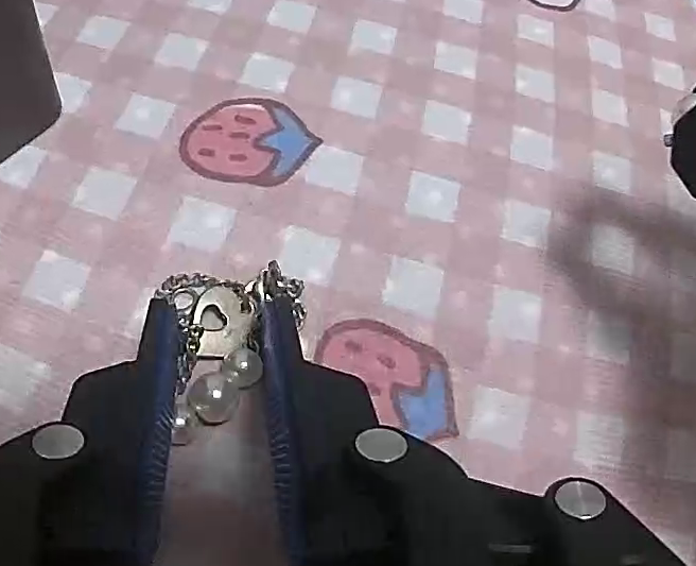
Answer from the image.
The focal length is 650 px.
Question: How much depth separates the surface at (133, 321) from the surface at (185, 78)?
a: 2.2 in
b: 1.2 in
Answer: b

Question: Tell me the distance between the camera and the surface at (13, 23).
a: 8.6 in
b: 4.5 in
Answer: b

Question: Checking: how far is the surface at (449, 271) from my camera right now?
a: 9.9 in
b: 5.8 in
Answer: b

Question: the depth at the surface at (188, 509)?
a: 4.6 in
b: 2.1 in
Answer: a

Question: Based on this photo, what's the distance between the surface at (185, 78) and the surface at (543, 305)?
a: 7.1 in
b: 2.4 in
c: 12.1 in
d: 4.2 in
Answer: d

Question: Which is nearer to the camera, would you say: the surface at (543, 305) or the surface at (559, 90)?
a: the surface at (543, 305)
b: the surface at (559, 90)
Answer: a

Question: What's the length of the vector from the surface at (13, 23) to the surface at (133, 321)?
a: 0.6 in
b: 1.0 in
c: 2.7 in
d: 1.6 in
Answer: c

